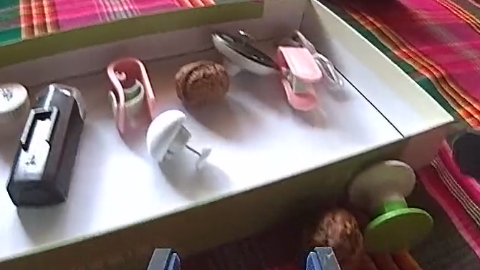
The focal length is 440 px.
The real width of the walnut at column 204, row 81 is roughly 3.0 centimeters.
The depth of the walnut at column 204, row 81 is 23.6 centimeters.
